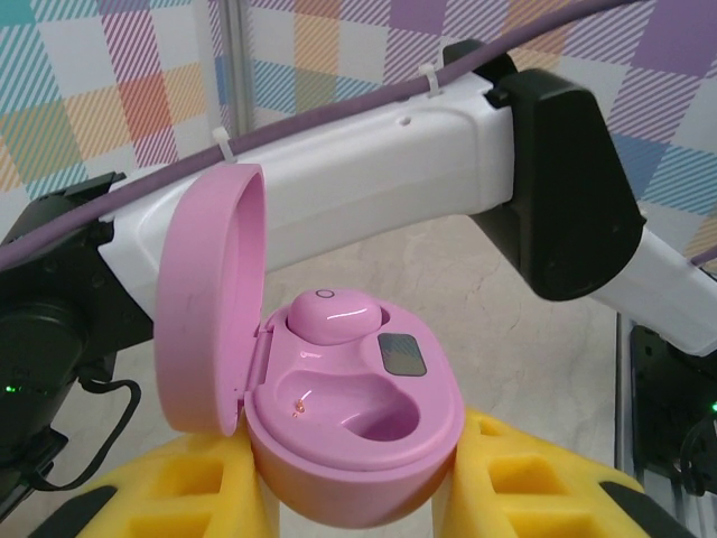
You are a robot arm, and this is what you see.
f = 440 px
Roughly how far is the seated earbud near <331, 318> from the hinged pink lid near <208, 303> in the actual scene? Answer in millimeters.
42 mm
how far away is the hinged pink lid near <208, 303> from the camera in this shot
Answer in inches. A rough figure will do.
2 in
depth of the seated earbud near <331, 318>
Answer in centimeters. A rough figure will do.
9 cm
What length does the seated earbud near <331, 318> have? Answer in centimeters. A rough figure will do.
2 cm
